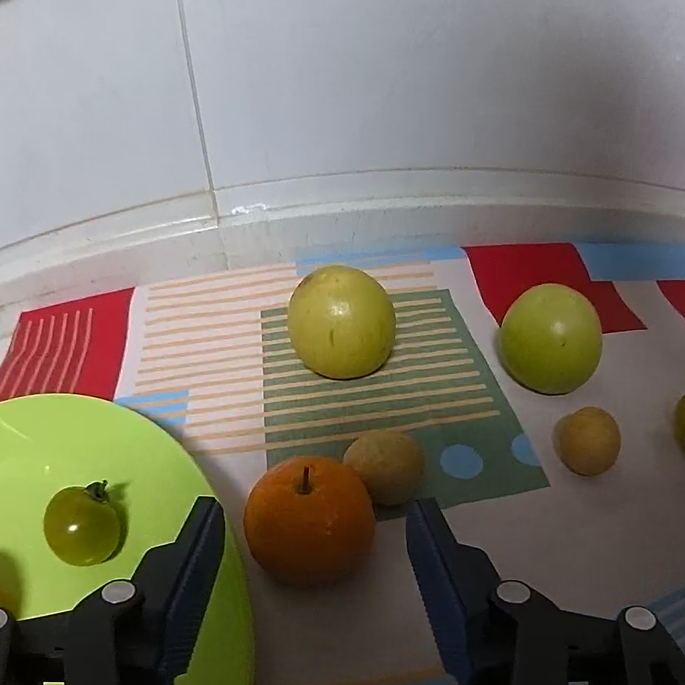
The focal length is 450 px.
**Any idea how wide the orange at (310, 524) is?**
It measures about 3.8 cm.

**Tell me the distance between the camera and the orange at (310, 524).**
Estimated at 11.9 cm.

